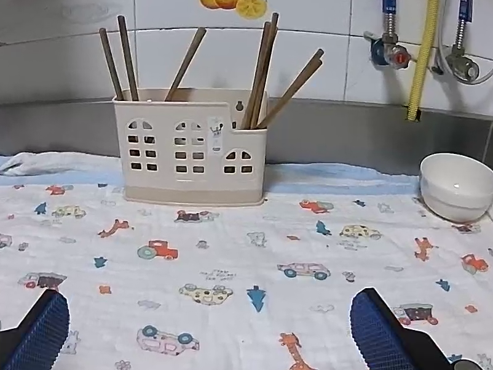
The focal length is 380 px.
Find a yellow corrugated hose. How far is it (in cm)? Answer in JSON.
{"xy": [424, 48], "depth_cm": 50.1}
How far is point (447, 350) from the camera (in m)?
0.274
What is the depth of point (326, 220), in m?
0.471
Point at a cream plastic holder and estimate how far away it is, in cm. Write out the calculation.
Pixel: (185, 151)
Edges: (119, 147), (265, 147)
Size in pixels = 265 - 119 = 146 px
Real size ≈ 18.9 cm
Depth = focal length * real size / size in pixels = 380 * 18.9 / 146 = 49.2 cm
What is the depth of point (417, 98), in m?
0.545
